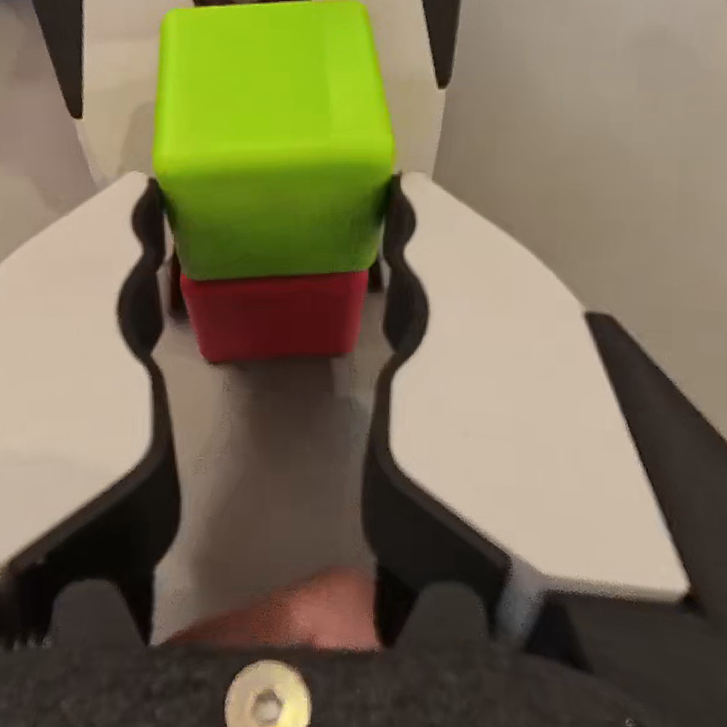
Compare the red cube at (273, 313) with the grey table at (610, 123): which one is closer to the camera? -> The red cube
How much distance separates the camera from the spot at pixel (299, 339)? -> 16.8cm
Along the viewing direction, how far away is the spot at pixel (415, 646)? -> 6.3cm
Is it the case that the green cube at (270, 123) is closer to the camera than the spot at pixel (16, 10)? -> Yes
